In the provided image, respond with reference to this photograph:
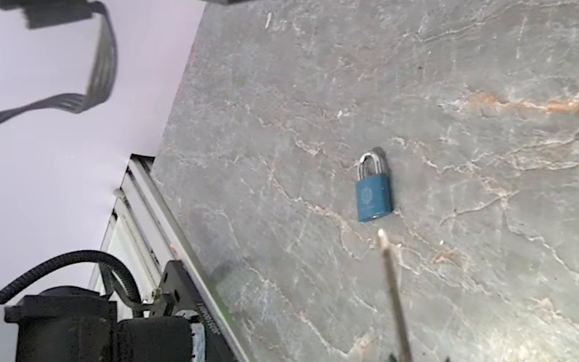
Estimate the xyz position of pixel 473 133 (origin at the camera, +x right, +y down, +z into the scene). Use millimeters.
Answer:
(105, -24, 263)

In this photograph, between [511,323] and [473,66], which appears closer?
[511,323]

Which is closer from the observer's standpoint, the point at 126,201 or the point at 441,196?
the point at 441,196

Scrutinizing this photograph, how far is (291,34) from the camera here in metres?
0.45

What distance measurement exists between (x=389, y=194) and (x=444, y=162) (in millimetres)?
47

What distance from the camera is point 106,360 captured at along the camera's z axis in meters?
0.41

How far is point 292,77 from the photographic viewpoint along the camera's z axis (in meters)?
0.44

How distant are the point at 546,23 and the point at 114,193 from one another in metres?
0.65

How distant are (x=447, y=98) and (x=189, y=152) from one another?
0.37 metres

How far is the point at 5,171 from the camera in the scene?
0.70 metres

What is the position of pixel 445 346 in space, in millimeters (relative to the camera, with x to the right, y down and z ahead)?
(86, 84, 266)

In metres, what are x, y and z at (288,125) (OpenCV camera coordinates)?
(0.003, -0.046, 0.431)

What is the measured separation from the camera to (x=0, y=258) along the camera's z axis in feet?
2.45

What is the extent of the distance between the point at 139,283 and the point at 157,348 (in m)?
0.21

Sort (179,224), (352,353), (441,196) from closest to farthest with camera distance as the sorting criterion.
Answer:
1. (441,196)
2. (352,353)
3. (179,224)

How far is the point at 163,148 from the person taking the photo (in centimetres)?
65.8

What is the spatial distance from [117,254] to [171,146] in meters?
0.16

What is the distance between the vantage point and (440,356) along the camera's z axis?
0.27m

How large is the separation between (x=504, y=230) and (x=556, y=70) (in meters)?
0.08

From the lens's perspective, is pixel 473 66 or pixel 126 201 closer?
pixel 473 66

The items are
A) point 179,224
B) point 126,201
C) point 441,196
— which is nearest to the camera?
point 441,196

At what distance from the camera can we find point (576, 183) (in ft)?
0.68

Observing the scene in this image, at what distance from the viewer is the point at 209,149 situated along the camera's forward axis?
55.0 centimetres
